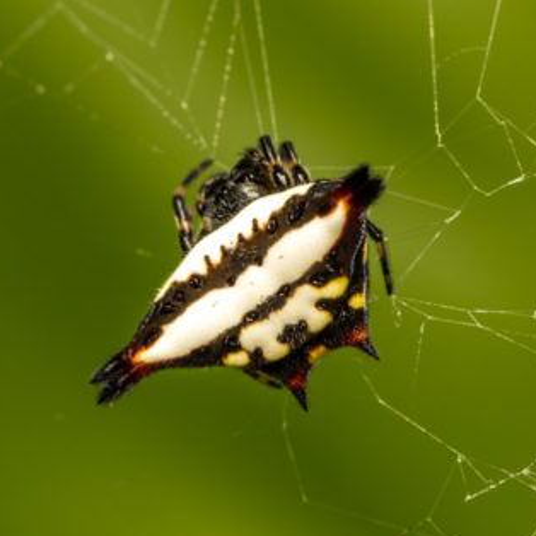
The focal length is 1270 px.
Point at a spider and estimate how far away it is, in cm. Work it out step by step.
Pixel: (260, 275)
Opposite edges: (99, 402), (372, 176)
Span in pixels = sqrt((372 - 99)^2 + (402 - 176)^2) = 354 px
Real span ≈ 1.2 cm
Depth = focal length * real span / span in pixels = 1270 * 1.2 / 354 = 4.3 cm
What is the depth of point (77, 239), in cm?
5.6
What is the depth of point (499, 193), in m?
0.052
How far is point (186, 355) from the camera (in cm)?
4.3
